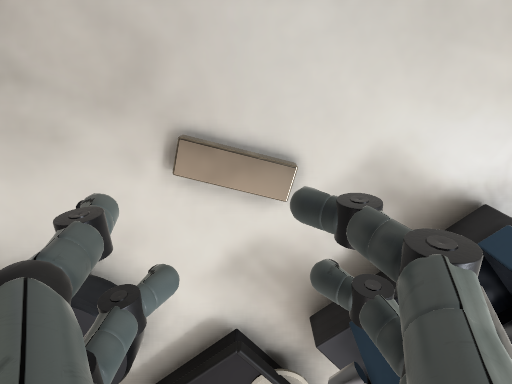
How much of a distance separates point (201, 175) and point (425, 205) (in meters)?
0.181

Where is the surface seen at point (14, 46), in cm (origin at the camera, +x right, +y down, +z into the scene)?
(-16.4, -9.9, 20.0)

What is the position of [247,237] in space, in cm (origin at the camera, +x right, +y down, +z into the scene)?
(-0.7, 3.9, 25.1)

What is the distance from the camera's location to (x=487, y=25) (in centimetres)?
19.4

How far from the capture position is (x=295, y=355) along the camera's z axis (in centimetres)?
29.9

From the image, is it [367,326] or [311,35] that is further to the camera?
[311,35]

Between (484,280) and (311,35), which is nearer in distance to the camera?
(311,35)

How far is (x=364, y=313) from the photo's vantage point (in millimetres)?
111

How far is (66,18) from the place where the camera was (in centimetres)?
19.4

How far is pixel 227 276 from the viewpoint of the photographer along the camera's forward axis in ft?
0.870

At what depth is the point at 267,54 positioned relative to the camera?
7.91 inches

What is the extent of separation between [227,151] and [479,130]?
7.37 inches

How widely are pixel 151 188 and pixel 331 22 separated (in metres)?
0.177

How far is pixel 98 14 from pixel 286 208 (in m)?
0.189

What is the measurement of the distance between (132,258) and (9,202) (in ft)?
0.350

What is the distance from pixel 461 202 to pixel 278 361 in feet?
0.746

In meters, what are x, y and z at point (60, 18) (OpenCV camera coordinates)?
(-0.129, -0.114, 0.194)

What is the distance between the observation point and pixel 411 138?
0.221 metres

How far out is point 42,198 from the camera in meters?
0.239

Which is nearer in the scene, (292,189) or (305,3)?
(305,3)

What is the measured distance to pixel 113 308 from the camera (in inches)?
4.38

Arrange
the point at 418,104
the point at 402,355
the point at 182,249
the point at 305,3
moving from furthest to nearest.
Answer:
the point at 182,249
the point at 418,104
the point at 305,3
the point at 402,355

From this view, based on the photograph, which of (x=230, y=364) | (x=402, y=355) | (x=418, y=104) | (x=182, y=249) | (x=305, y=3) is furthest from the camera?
(x=230, y=364)
